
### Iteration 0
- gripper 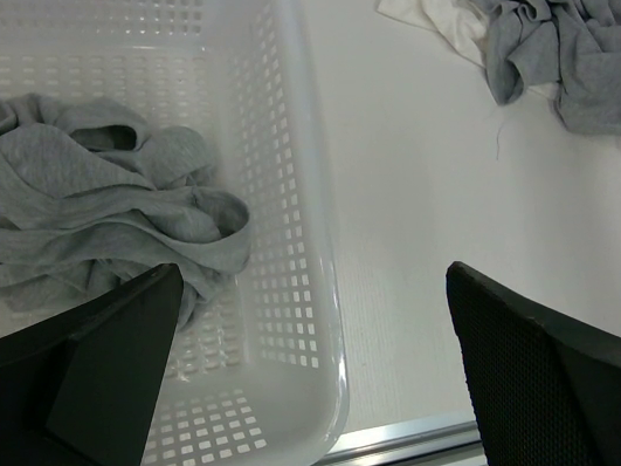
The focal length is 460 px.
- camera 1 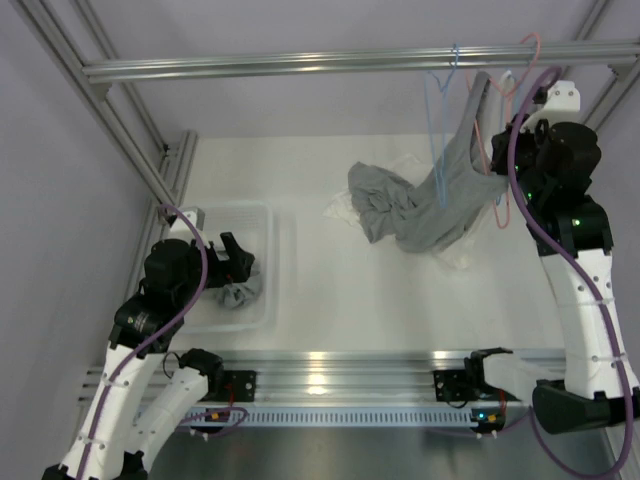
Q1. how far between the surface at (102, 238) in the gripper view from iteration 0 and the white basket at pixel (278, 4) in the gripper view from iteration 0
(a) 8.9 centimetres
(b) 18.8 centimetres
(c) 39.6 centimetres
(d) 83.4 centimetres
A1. (b)


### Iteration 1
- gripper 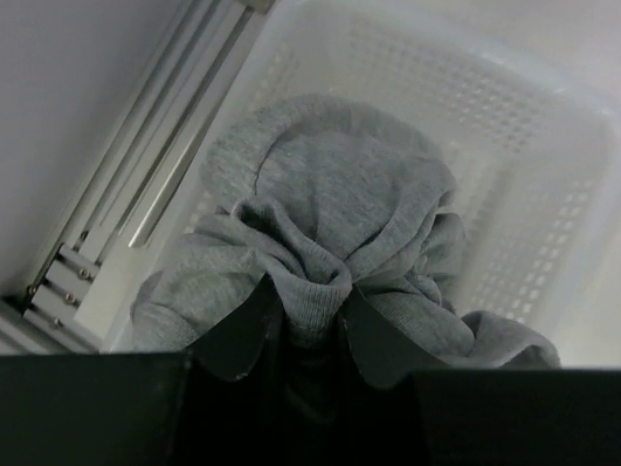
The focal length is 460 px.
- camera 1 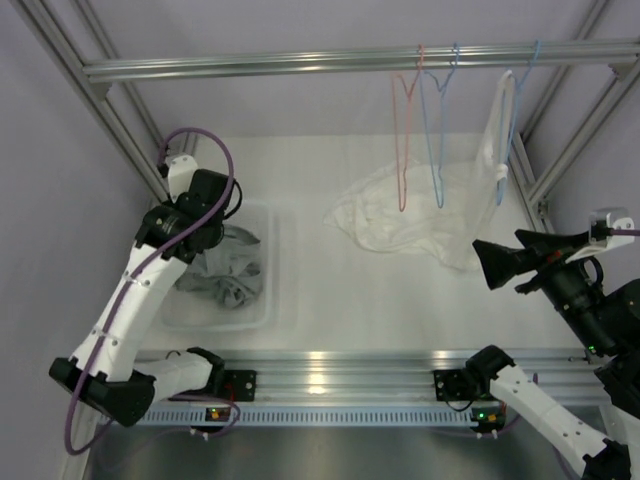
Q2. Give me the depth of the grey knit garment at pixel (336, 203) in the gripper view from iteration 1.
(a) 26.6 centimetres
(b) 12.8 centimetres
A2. (b)

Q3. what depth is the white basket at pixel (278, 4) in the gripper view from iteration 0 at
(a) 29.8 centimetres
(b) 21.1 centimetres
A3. (a)

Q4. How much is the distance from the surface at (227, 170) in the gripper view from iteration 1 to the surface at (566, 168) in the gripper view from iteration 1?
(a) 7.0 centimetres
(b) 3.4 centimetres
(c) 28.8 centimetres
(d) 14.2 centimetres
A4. (c)

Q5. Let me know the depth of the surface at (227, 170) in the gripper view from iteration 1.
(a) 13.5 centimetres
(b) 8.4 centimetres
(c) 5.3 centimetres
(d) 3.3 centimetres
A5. (a)

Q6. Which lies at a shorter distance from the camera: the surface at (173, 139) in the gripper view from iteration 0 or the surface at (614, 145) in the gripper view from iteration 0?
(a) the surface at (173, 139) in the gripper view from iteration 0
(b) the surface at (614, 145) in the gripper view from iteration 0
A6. (a)

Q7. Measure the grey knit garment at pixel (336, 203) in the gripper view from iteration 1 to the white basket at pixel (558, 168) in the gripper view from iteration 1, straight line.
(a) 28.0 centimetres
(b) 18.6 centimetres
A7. (a)

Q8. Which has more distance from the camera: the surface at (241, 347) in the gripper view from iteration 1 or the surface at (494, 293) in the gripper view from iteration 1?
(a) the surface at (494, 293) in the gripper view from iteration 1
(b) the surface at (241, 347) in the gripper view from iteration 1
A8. (a)

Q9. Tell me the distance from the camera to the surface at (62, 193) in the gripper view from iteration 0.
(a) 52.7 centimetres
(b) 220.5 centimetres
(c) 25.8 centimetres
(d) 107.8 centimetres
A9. (c)

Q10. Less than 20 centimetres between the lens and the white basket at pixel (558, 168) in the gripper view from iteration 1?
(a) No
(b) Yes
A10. (a)

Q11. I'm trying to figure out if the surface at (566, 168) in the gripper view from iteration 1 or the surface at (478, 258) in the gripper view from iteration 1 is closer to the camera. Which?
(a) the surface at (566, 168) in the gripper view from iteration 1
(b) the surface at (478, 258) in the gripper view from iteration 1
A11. (a)

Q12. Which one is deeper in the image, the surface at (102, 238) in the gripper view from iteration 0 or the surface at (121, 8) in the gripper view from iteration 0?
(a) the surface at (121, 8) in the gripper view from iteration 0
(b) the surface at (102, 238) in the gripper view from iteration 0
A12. (a)

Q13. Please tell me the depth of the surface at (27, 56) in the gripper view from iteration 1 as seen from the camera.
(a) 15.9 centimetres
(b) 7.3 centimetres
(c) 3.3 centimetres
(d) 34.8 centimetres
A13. (d)

